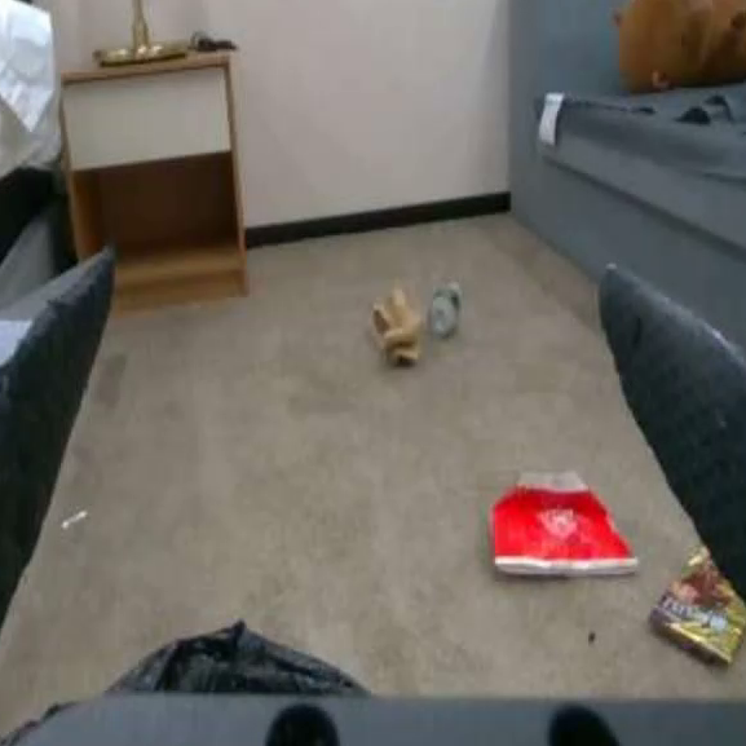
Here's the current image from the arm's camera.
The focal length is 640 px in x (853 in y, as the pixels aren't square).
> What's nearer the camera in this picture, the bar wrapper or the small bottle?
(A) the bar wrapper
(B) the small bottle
(A) the bar wrapper
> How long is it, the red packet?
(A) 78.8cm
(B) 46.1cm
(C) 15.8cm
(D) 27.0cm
(C) 15.8cm
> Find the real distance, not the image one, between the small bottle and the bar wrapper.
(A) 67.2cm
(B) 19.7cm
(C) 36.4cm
(A) 67.2cm
